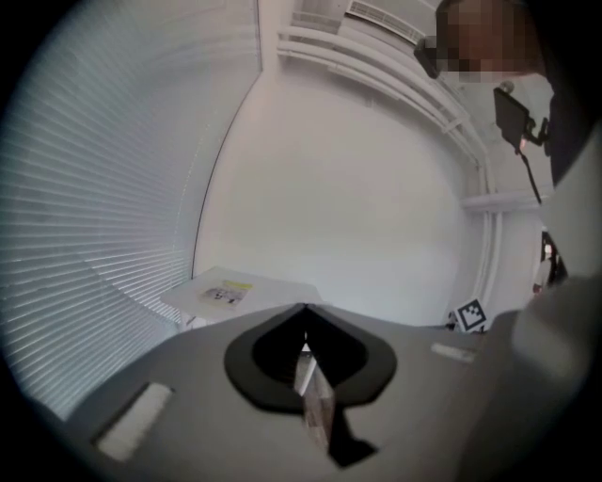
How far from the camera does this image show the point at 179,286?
577 mm

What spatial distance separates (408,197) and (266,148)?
1227 millimetres

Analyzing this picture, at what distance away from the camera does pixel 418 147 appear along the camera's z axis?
1.022 m

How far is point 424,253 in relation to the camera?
3.533ft

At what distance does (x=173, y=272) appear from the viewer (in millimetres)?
536

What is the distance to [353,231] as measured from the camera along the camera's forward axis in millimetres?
1002

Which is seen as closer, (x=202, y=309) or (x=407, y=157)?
(x=202, y=309)

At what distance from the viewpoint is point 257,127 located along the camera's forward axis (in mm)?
888

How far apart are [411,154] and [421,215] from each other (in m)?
0.579

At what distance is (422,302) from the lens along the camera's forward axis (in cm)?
110.0

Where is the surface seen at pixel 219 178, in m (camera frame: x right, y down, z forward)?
(-0.503, -0.383, 0.783)

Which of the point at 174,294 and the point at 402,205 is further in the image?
the point at 402,205

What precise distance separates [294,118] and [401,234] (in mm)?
1271

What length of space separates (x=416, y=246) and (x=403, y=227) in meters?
0.236

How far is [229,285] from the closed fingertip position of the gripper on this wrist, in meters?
0.778

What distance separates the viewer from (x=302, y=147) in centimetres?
93.2

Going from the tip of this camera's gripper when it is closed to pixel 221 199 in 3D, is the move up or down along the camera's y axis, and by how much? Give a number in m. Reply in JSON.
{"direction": "up", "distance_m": 0.320}

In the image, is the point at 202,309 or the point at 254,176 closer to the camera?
the point at 202,309

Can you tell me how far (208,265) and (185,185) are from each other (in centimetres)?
54.1

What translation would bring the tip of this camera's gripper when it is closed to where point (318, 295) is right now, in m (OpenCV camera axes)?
(0.108, 0.301, 0.753)

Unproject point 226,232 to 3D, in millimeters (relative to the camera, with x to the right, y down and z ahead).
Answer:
(-518, -52, 932)

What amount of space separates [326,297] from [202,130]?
4.103 feet

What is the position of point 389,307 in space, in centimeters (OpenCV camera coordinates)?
(78.8, 59.8, 105.9)

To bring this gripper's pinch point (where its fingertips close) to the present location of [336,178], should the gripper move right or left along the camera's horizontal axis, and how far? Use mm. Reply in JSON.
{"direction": "right", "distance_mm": 255}

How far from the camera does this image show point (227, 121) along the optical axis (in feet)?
2.103
